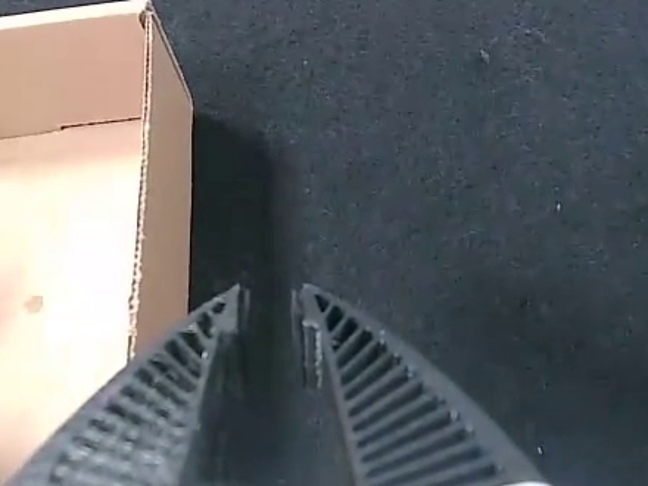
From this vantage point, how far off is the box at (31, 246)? 223 millimetres
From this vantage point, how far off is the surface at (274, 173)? 229 millimetres
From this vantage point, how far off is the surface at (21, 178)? 235 millimetres
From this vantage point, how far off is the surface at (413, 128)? 231 millimetres
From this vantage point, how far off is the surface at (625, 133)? 222 millimetres
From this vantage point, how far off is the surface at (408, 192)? 220 millimetres
